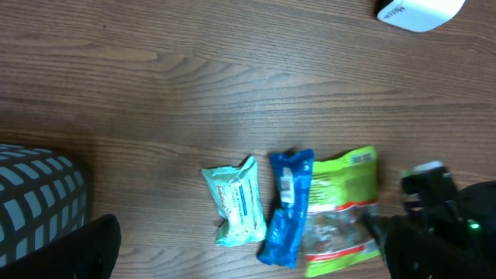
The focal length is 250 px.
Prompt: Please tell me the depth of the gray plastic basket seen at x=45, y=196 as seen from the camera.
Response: 21.9 centimeters

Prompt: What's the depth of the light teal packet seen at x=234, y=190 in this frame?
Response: 33.9 centimeters

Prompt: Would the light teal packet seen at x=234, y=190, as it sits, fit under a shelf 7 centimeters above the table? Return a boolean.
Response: True

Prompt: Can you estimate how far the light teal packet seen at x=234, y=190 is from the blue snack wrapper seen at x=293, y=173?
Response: 8.3 centimeters

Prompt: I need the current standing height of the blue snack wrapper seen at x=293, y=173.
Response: 4.9 centimeters

